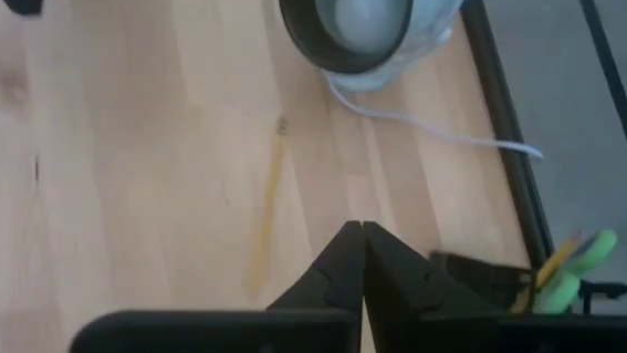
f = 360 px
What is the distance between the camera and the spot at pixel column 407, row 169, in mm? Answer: Depth: 392 mm.
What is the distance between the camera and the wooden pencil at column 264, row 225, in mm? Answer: Depth: 363 mm.
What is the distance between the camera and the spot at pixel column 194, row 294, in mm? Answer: Depth: 344 mm.
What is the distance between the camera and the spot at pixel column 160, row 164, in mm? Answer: Depth: 362 mm.
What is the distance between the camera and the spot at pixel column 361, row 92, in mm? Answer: Depth: 397 mm.
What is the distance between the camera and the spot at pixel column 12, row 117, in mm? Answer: Depth: 353 mm.
